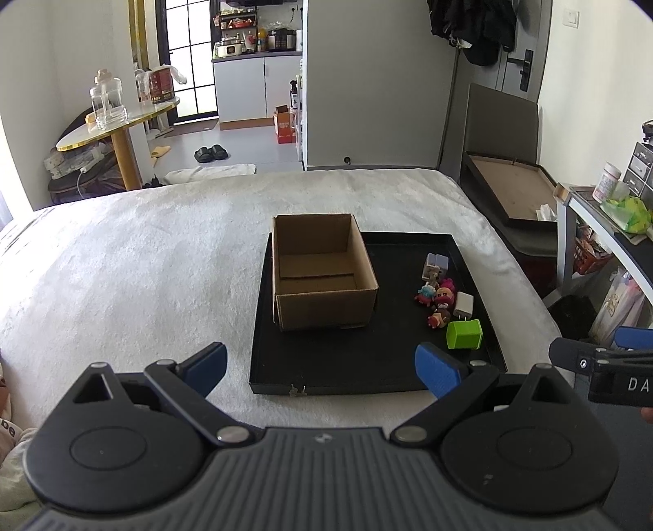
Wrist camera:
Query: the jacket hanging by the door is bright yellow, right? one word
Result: Black
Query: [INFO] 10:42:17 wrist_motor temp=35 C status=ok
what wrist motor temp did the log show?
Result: The log shows the wrist motor at 35 C.
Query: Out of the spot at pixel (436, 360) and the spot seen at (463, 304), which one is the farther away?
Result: spot seen at (463, 304)
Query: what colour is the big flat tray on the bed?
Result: Black
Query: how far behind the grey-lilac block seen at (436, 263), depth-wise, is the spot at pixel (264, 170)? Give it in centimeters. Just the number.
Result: 143.3
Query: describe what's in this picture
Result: A robot gripper faces a bed with a tray holding an open cardboard box and a few small toys, with a kitchen area visible through a doorway behind.
